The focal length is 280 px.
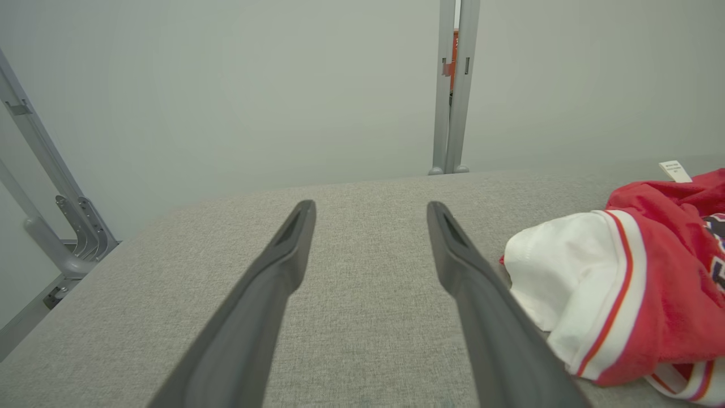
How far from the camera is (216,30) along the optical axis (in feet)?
1.836

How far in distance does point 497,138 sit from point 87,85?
0.981 meters

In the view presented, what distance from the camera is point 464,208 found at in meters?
0.324

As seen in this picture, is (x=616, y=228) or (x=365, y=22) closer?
(x=616, y=228)

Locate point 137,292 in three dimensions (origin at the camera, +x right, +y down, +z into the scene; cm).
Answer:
(-21.9, 9.6, 26.1)

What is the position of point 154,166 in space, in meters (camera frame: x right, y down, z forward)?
(-0.544, -0.074, 0.708)

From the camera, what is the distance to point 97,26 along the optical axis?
0.546 m

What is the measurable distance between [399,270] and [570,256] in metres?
0.129

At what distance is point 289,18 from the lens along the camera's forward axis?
1.813 ft

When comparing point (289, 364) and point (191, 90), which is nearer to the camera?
point (289, 364)

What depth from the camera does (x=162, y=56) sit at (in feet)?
1.902

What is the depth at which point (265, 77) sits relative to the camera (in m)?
0.607

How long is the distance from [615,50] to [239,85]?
843 millimetres

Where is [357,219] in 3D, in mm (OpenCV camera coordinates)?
(-5, 29, 323)

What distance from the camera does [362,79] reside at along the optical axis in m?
0.613

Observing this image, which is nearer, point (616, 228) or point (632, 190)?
point (616, 228)

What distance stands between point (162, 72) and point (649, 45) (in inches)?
42.87

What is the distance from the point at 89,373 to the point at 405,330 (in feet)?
0.790

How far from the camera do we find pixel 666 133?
686 mm

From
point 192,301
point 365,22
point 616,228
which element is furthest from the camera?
point 365,22

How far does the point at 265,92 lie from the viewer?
0.623 metres

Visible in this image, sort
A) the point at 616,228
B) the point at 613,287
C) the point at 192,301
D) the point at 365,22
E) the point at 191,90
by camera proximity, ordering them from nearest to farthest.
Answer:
the point at 613,287
the point at 616,228
the point at 192,301
the point at 365,22
the point at 191,90

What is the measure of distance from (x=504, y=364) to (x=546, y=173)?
1.379 feet
